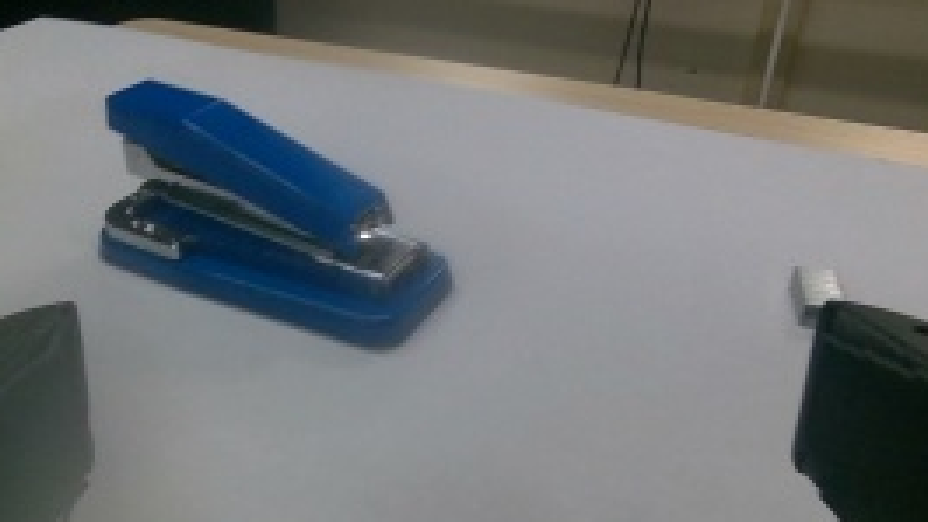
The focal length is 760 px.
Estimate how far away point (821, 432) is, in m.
0.086
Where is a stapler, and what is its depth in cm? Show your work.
Position in the image: (253, 225)
Edges: (241, 308), (296, 141)
Size in pixels = √((296 - 241)² + (308 - 141)²) = 176 px
Actual size ≈ 5.9 cm
Depth = focal length · actual size / size in pixels = 760 · 5.9 / 176 = 25.5 cm
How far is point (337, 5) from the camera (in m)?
1.624
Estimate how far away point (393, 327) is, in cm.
23.7
